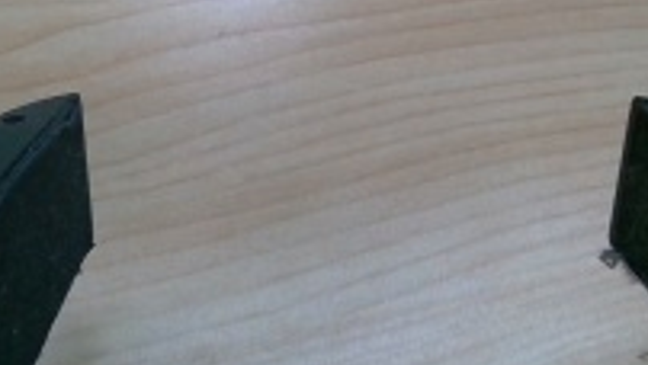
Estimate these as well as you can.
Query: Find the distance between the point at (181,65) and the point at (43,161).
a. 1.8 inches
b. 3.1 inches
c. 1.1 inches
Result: b
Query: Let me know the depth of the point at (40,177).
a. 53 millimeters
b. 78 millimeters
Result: b
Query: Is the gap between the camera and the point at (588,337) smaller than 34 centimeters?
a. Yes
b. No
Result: a
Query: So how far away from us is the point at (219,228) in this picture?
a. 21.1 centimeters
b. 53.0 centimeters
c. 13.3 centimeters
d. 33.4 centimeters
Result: c
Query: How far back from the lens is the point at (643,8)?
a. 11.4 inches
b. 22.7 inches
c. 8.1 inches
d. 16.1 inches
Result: c
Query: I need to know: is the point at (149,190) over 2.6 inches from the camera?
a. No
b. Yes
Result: b
